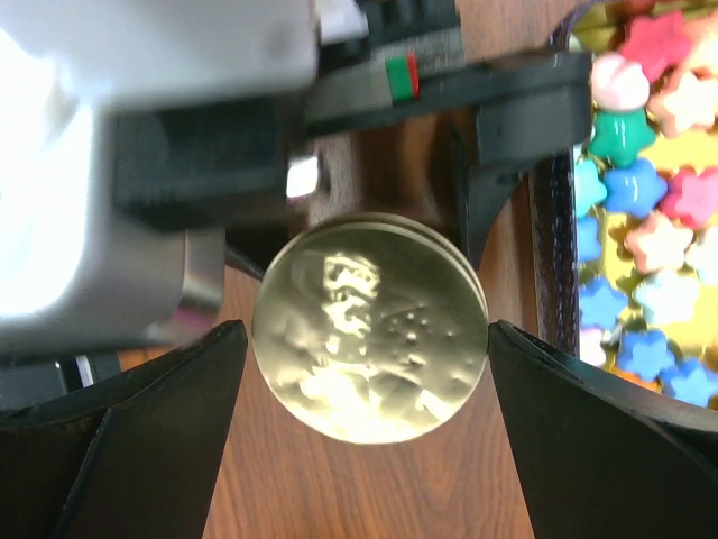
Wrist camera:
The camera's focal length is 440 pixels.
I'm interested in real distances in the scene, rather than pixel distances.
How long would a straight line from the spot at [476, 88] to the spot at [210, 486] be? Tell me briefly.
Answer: Approximately 5 inches.
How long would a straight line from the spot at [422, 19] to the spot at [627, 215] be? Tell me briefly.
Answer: Approximately 6 inches.
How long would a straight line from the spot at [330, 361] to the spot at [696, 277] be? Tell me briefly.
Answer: Approximately 6 inches.
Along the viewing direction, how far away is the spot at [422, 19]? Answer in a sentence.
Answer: The spot at [422, 19] sits about 3 inches away.
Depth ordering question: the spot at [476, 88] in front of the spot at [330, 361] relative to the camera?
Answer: Yes.
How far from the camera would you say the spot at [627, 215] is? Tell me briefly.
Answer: About 7 inches from the camera.
